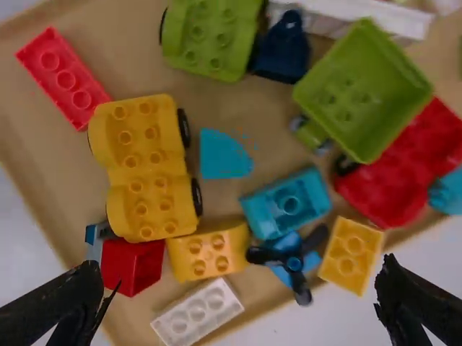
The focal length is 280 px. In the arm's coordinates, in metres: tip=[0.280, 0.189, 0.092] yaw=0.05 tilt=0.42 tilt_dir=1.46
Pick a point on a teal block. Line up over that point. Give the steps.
Teal block: at (286, 204)
Going straight down, the gripper lands at: (227, 214)
Offset right in the picture ≈ 0.042 m
Offset up in the picture ≈ 0.010 m
Picture right, in the arm's axes = (cos(yaw), sin(yaw)) = (cos(0.05), sin(0.05)) = (0.999, 0.050)
Picture up, in the arm's axes = (-sin(yaw), cos(yaw)) = (-0.050, 0.999)
Move = offset right × picture right + offset up × picture up = 0.042 × (0.999, 0.050) + 0.010 × (-0.050, 0.999) = (0.041, 0.012) m
Goal = tip + move = (0.280, 0.189) + (0.041, 0.012) = (0.321, 0.201) m
Distance to move = √(0.041² + 0.012²) = 0.043 m
Lined up to begin with (within 0.02 m)? 0.043 ≥ 0.02, so no
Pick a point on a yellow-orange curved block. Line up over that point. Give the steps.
Yellow-orange curved block: at (208, 252)
Going straight down, the gripper lands at: (227, 214)
Offset right in the picture ≈ -0.014 m
Offset up in the picture ≈ -0.024 m
Picture right, in the arm's axes = (cos(yaw), sin(yaw)) = (cos(0.05), sin(0.05)) = (0.999, 0.050)
Picture up, in the arm's axes = (-sin(yaw), cos(yaw)) = (-0.050, 0.999)
Move = offset right × picture right + offset up × picture up = -0.014 × (0.999, 0.050) + (-0.024) × (-0.050, 0.999) = (-0.013, -0.025) m
Goal = tip + move = (0.280, 0.189) + (-0.013, -0.025) = (0.267, 0.164) m
Distance to move = √((-0.013)² + (-0.025)²) = 0.028 m
Lined up to begin with (within 0.02 m)? 0.028 ≥ 0.02, so no
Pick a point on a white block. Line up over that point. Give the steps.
White block: at (198, 313)
Going straight down, the gripper lands at: (227, 214)
Offset right in the picture ≈ -0.023 m
Offset up in the picture ≈ -0.075 m
Picture right, in the arm's axes = (cos(yaw), sin(yaw)) = (cos(0.05), sin(0.05)) = (0.999, 0.050)
Picture up, in the arm's axes = (-sin(yaw), cos(yaw)) = (-0.050, 0.999)
Move = offset right × picture right + offset up × picture up = -0.023 × (0.999, 0.050) + (-0.075) × (-0.050, 0.999) = (-0.019, -0.076) m
Goal = tip + move = (0.280, 0.189) + (-0.019, -0.076) = (0.261, 0.113) m
Distance to move = √((-0.019)² + (-0.076)²) = 0.078 m
Lined up to begin with (within 0.02 m)? 0.078 ≥ 0.02, so no
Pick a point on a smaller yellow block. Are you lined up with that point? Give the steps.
Smaller yellow block: at (351, 256)
Going straight down, the gripper lands at: (227, 214)
Offset right in the picture ≈ 0.087 m
Offset up in the picture ≈ -0.027 m
Picture right, in the arm's axes = (cos(yaw), sin(yaw)) = (cos(0.05), sin(0.05)) = (0.999, 0.050)
Picture up, in the arm's axes = (-sin(yaw), cos(yaw)) = (-0.050, 0.999)
Move = offset right × picture right + offset up × picture up = 0.087 × (0.999, 0.050) + (-0.027) × (-0.050, 0.999) = (0.088, -0.023) m
Goal = tip + move = (0.280, 0.189) + (0.088, -0.023) = (0.368, 0.166) m
Distance to move = √(0.088² + (-0.023)²) = 0.091 m
Lined up (within 0.02 m)? 0.091 ≥ 0.02, so no
